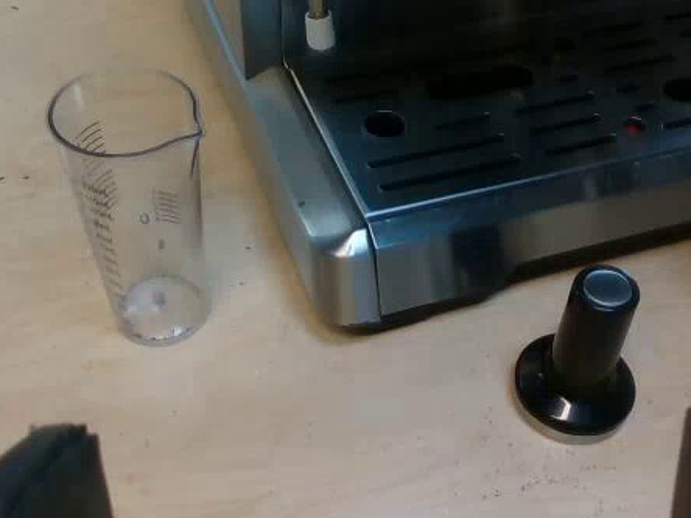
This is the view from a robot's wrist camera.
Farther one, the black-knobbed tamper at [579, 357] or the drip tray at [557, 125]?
The drip tray
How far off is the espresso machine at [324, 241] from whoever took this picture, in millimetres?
Around 384 mm
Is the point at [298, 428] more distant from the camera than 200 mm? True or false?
True
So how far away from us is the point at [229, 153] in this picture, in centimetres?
Around 49.8 cm
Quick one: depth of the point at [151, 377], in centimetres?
Around 39.9 cm
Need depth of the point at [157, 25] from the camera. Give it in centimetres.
Around 57.4 cm
